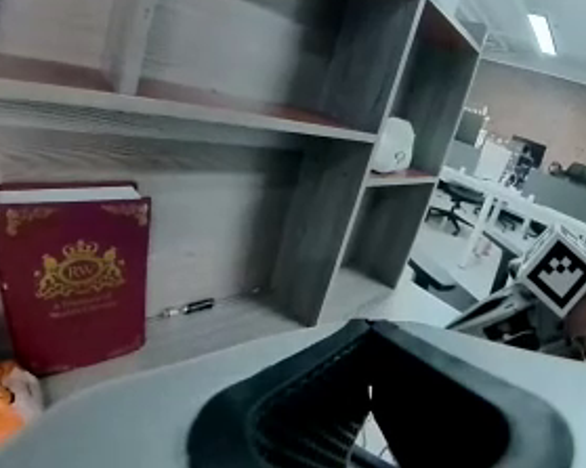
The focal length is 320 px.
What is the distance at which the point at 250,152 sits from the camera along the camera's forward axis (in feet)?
1.495

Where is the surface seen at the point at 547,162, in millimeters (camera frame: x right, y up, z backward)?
(3695, 917, -3607)

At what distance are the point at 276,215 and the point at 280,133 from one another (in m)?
0.150

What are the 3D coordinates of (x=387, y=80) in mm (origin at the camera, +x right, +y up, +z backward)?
(121, 203, -372)

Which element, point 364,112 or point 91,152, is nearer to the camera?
point 91,152

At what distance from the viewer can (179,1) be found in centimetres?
28.9

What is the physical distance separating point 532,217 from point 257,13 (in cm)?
243.4

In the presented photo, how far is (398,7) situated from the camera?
33.8cm

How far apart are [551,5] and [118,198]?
14.079ft

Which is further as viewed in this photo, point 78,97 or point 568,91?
point 568,91

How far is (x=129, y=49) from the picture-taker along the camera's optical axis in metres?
0.190

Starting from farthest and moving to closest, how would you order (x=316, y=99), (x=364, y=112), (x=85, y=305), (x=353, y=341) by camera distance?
(x=316, y=99)
(x=364, y=112)
(x=85, y=305)
(x=353, y=341)

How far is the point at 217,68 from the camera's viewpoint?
1.175 feet

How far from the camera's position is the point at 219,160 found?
43.3 cm

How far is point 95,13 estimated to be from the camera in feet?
0.826

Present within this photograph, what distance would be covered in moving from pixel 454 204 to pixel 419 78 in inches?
119.89

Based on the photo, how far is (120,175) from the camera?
36.1cm

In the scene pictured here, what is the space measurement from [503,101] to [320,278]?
16.469 feet

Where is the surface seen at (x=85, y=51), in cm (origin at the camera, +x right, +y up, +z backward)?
(-21.8, 16.8, -26.8)

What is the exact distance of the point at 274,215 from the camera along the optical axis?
0.551 meters

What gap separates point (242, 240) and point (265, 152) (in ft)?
0.501

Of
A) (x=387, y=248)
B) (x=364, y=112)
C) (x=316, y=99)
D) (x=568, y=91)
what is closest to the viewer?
(x=364, y=112)

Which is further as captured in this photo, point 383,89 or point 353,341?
point 383,89
